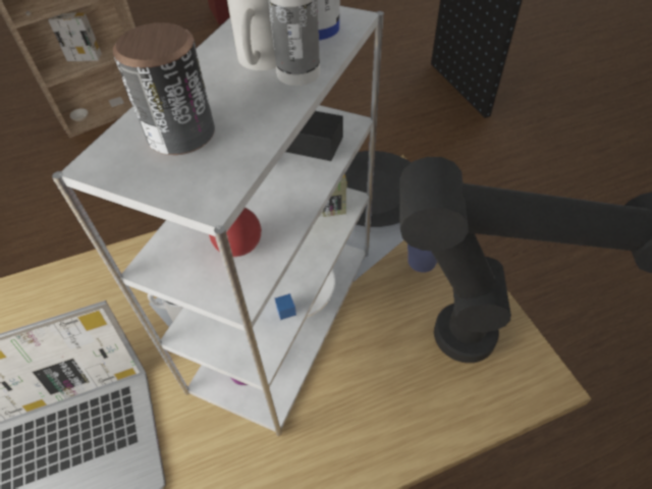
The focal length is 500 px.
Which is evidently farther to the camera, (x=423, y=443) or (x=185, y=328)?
(x=423, y=443)

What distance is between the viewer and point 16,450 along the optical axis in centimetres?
87.8

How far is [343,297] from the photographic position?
3.475 feet

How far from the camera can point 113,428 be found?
2.949ft

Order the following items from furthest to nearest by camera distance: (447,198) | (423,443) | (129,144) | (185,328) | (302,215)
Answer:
(423,443) → (185,328) → (302,215) → (447,198) → (129,144)

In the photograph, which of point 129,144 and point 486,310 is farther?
point 486,310

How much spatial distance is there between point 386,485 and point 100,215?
6.449 feet

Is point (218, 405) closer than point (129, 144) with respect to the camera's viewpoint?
No

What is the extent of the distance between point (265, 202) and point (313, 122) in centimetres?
15.0

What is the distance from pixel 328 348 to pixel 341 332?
45mm

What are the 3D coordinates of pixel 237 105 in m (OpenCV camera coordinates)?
(-0.102, -0.161, 0.585)

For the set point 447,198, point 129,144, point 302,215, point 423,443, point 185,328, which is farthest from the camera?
point 423,443

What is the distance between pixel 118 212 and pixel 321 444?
5.980ft

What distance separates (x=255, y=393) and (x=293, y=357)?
100mm

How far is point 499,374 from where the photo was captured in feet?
3.13

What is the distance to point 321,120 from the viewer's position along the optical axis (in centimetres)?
78.1

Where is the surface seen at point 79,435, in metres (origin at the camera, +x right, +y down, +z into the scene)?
(-0.435, 0.338, 0.893)

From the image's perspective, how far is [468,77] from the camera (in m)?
2.73

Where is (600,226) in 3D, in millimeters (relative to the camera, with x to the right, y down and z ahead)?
(414, -27, 761)

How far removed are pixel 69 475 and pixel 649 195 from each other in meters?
1.07

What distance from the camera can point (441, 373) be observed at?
96.0 centimetres

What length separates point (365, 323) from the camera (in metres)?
1.03

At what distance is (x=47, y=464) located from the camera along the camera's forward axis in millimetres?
863
